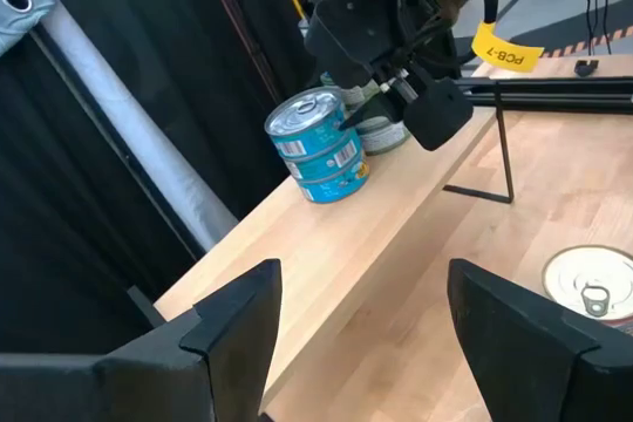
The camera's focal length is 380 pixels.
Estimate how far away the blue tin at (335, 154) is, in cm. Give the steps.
Actual size ≈ 7.9 cm
Opposite edges: (292, 175), (360, 143)
Size in the image = √((360 - 292)² + (175 - 143)²) = 75 px
Depth = focal length × actual size / size in the image = 380 × 7.9 / 75 = 40.0 cm
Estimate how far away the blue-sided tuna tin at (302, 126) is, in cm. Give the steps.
Actual size ≈ 7.7 cm
Opposite edges: (272, 140), (344, 107)
Size in the image = √((344 - 272)² + (140 - 107)²) = 79 px
Depth = focal length × actual size / size in the image = 380 × 7.7 / 79 = 37.0 cm
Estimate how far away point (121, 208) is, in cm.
116.7
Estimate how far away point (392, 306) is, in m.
0.466
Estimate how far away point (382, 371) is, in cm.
41.0
